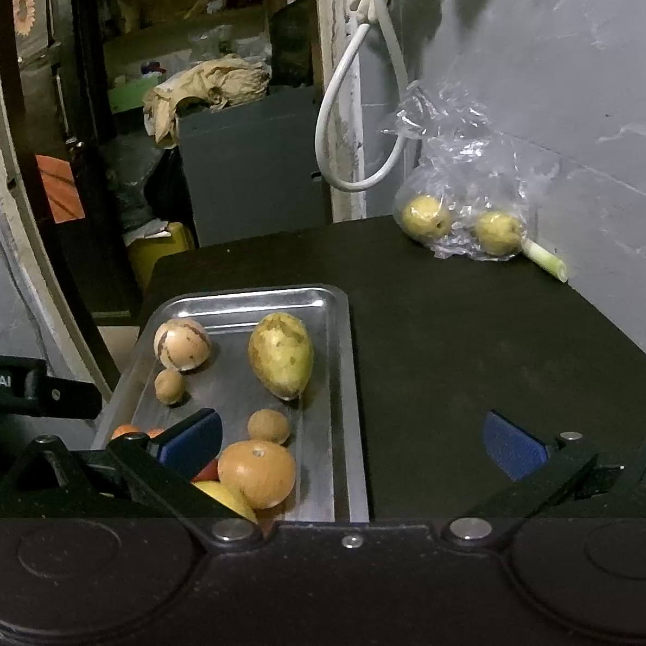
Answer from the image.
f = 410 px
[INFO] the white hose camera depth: 28.4 in
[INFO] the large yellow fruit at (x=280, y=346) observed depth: 11.8 in
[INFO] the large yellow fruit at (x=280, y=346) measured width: 2.3 in
